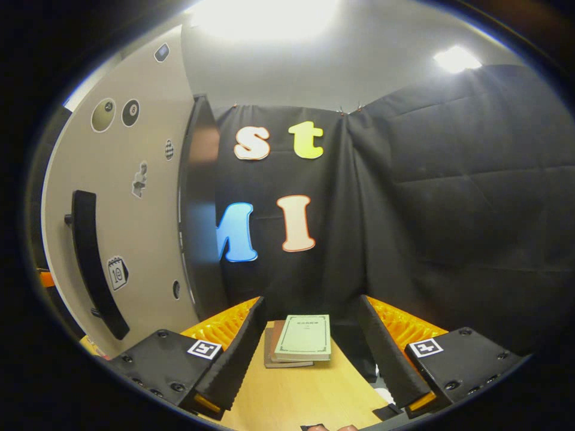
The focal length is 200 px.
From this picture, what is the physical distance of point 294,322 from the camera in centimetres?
58.9

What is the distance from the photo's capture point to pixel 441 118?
18.31 inches

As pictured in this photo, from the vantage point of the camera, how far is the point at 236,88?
0.980 meters

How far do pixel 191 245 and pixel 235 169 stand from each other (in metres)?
0.593

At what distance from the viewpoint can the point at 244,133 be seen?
36.26 inches

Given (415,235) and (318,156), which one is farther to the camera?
(318,156)

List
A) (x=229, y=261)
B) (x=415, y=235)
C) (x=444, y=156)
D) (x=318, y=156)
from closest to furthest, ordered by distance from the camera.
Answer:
(x=444, y=156) → (x=415, y=235) → (x=229, y=261) → (x=318, y=156)

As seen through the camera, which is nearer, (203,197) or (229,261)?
(203,197)

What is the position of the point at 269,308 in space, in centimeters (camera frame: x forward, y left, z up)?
(84.9, 10.3, -52.7)

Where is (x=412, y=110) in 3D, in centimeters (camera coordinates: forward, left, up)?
(58.8, -53.7, 54.9)

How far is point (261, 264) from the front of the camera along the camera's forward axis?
2.865ft

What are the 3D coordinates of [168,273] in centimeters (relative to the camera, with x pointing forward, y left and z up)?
(31.3, 24.4, -12.7)

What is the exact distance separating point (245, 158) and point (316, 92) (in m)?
0.824

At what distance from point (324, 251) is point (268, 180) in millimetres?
500

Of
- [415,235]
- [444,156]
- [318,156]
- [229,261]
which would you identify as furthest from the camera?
[318,156]

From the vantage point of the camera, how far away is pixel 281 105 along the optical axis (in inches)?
40.92

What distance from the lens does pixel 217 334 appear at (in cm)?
8.5

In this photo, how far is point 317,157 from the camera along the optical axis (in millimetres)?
1000

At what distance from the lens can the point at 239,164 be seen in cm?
90.4

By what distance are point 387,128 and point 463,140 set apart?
0.406 m

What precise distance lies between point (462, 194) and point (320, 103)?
44.45 inches

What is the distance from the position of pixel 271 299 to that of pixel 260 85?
1502 millimetres

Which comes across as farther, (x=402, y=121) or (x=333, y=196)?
(x=333, y=196)
